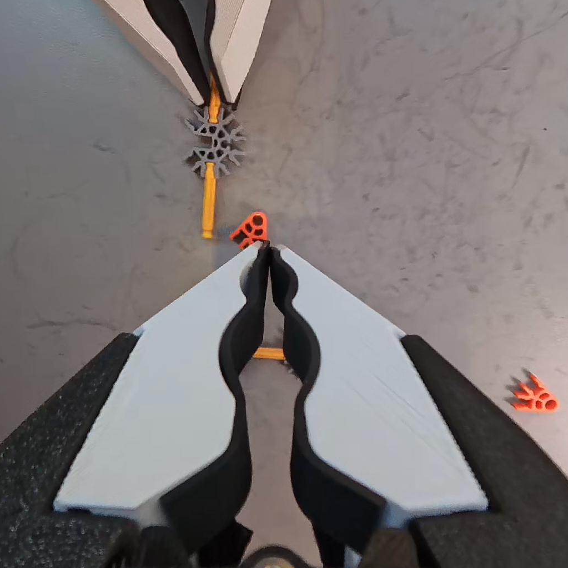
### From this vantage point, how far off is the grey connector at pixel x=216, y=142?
15.2 cm

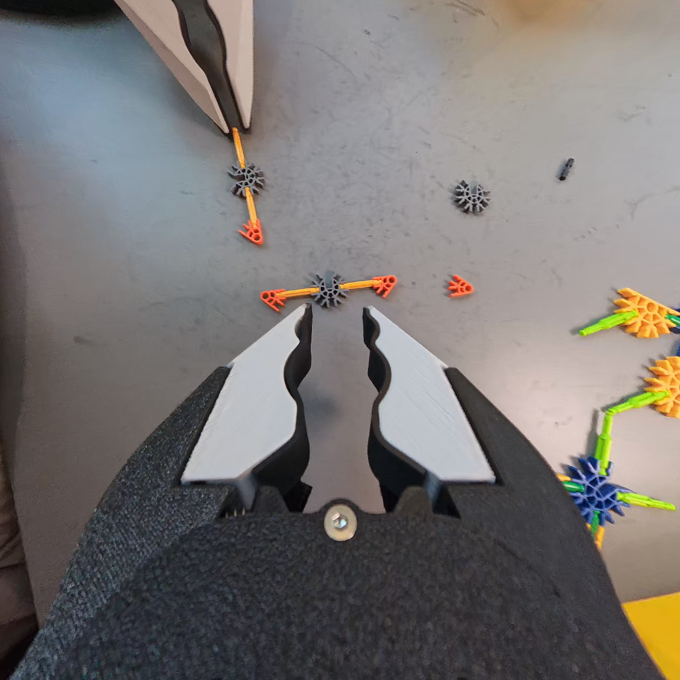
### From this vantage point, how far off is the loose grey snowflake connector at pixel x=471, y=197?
17.9 cm

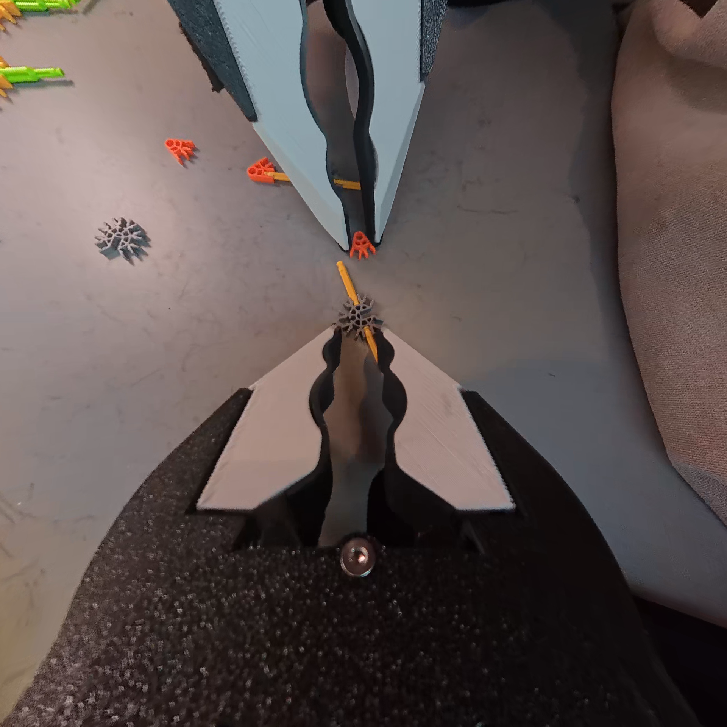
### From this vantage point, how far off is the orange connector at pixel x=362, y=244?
16.1 cm

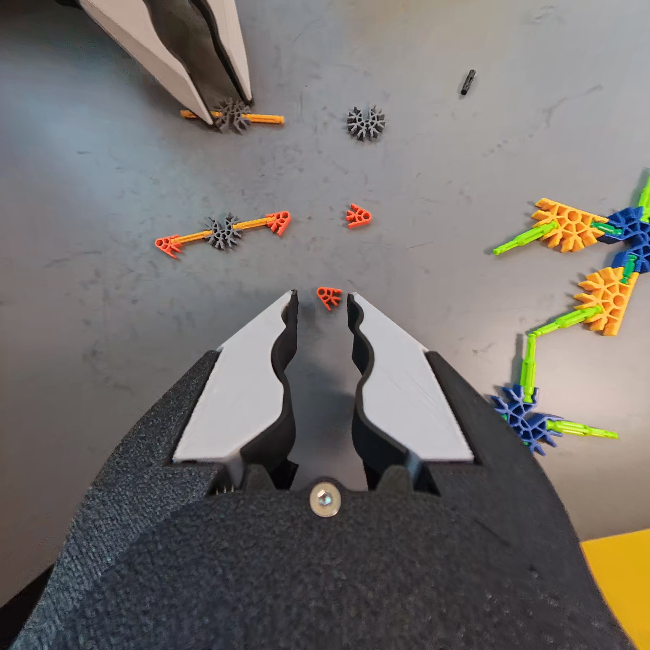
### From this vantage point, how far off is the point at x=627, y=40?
16.8 cm

